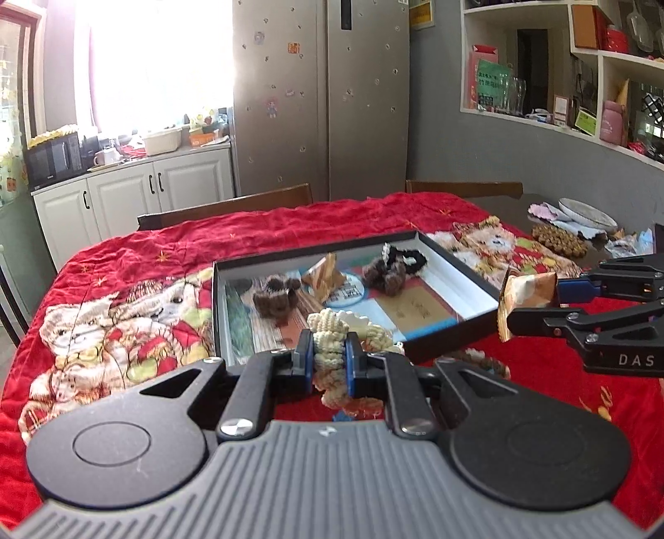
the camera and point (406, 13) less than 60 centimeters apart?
No.

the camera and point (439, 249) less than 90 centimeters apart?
Yes.

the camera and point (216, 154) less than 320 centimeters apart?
Yes.

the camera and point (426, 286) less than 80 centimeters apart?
Yes.

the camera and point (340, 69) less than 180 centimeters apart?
Yes.

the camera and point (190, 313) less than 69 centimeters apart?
Yes.

